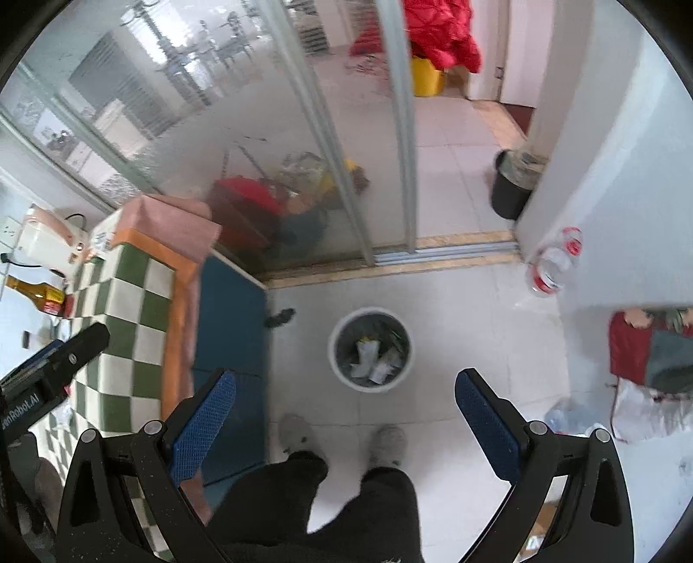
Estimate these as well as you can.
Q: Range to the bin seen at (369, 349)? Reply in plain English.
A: Along the camera's viewing axis, the bin seen at (369, 349) is 89.5 cm out.
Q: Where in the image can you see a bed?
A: I'd need a view that shows the bed, and this one doesn't.
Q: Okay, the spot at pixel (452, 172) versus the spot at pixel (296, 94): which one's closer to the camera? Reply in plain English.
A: From the camera's viewpoint, the closer of the spot at pixel (452, 172) and the spot at pixel (296, 94) is the spot at pixel (296, 94).
